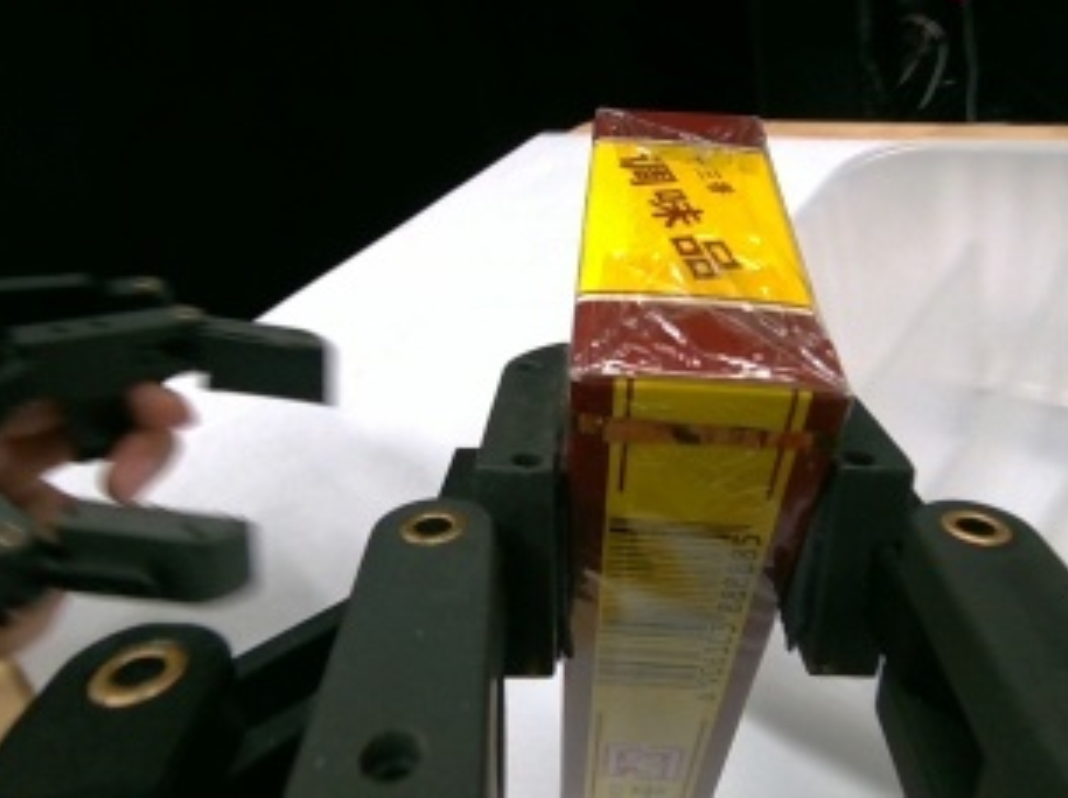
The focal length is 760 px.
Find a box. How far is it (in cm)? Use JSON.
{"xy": [712, 397], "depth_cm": 7.3}
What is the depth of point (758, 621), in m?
0.092
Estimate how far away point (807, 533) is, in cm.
8.3
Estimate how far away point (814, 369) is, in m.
0.074
